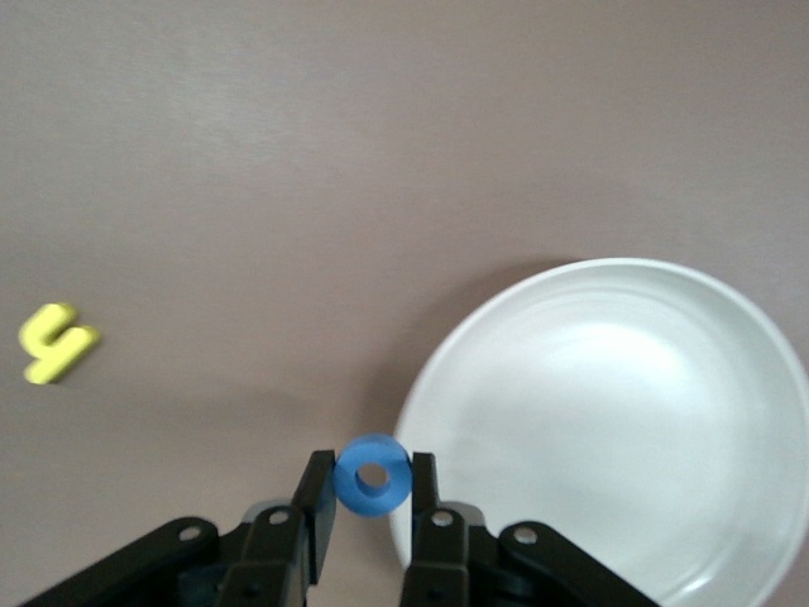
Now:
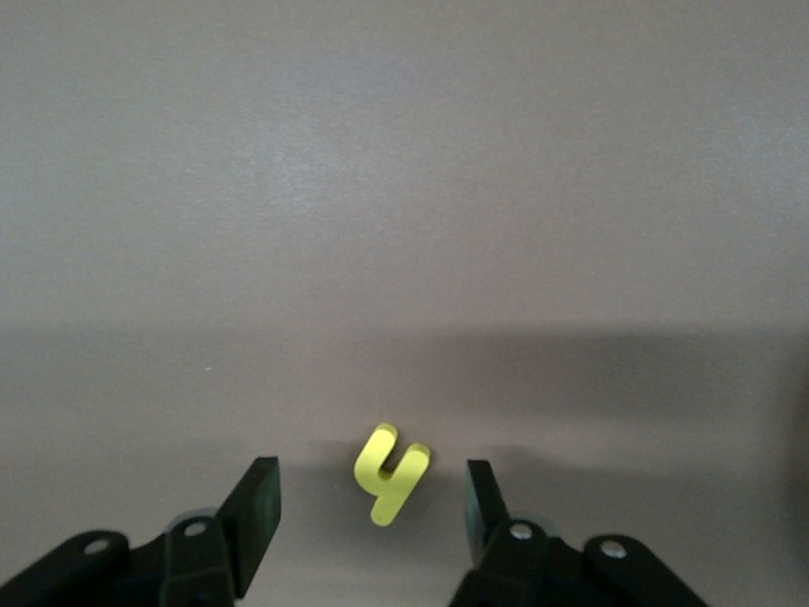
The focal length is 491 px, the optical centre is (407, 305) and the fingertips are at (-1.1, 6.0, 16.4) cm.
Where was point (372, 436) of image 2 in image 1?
[44, 309]
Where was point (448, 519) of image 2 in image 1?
[99, 393]
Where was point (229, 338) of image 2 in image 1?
out of view
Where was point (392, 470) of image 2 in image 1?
[60, 342]
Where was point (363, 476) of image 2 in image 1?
[27, 338]
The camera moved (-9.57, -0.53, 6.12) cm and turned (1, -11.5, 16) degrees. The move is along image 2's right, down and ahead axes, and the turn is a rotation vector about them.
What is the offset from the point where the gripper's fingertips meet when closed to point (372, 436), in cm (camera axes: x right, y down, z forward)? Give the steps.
In image 1: (44, 309)
Lens distortion: small
Corrected for the turn = (44, 309) rotated by (-1, 11.5, -16) degrees = (191, 393)
Shift in x = 191 − 372 = -181 px
Pixels from centre = 191 − 407 = -216 px
Depth = (focal length × move right − pixels from centre × move ahead) / shift = (491 × (-9.57) − (-216) × 6.12) / (-181) = (-4698.87 − (-1321.92)) / (-181) = -3376.95 / (-181) = 18.7 cm
Right of the camera = (x − centre x) × depth / focal length = (372 − 407) × 18.7 / 491 = -1.3 cm
Down from the camera = (y − centre y) × depth / focal length = (436 − 305) × 18.7 / 491 = 5.0 cm
From the fingertips = (right, down, depth) − fingertips = (-1.3, 5.0, 18.7) − (-1.1, 6.0, 16.4) = (-0.2, -1.0, 2.3) cm
Between the fingers? no
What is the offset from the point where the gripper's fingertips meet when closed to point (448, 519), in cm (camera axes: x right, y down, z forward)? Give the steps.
In image 1: (99, 393)
Lens distortion: small
Corrected for the turn = (99, 393) rotated by (-1, 11.5, -16) degrees = (253, 455)
Shift in x = 253 − 448 = -195 px
Pixels from centre = 253 − 407 = -154 px
Depth = (focal length × move right − pixels from centre × move ahead) / shift = (491 × (-9.57) − (-154) × 6.12) / (-195) = (-4698.87 − (-942.48)) / (-195) = -3756.39 / (-195) = 19.3 cm
Right of the camera = (x − centre x) × depth / focal length = (448 − 407) × 19.3 / 491 = 1.6 cm
Down from the camera = (y − centre y) × depth / focal length = (519 − 305) × 19.3 / 491 = 8.4 cm
From the fingertips = (right, down, depth) − fingertips = (1.6, 8.4, 19.3) − (-1.1, 6.0, 16.4) = (2.7, 2.4, 2.9) cm
Between the fingers? no
